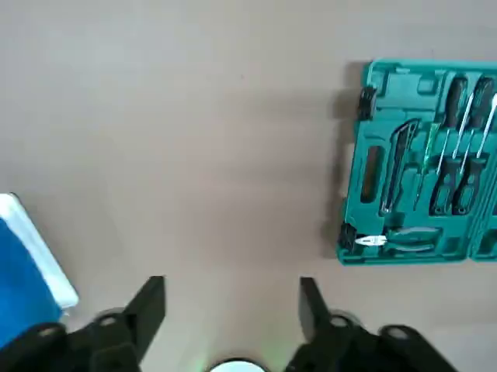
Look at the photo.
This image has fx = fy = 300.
> The black handle at (443, 195) — real length in mm? Digits only.
104
> Could you tell me the width of the black handle at (443, 195) in mm? Digits only.
35
> The black handle at (443, 195) is how far from the camera in mm? Digits only.
523
